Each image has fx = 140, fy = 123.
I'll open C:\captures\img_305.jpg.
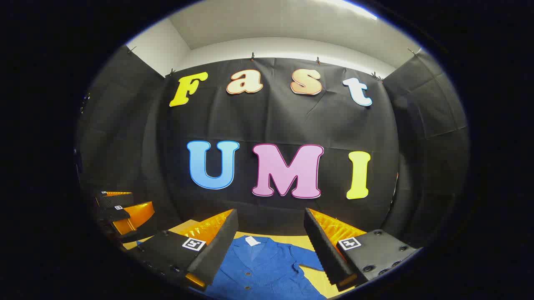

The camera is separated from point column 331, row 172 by 697 mm.
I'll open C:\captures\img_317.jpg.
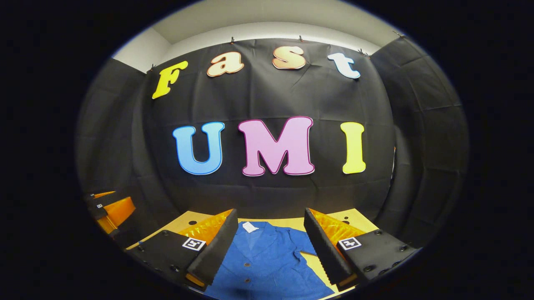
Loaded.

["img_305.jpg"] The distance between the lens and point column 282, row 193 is 705 mm.
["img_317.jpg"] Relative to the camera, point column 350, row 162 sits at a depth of 661 mm.
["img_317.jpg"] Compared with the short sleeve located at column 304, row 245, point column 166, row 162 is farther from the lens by 299 mm.
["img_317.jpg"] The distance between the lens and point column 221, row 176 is 715 mm.
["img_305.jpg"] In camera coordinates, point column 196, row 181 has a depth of 762 mm.
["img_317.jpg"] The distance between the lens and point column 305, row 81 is 681 mm.
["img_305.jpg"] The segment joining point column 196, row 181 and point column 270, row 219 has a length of 538 mm.
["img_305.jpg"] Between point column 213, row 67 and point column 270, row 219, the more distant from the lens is point column 213, row 67.
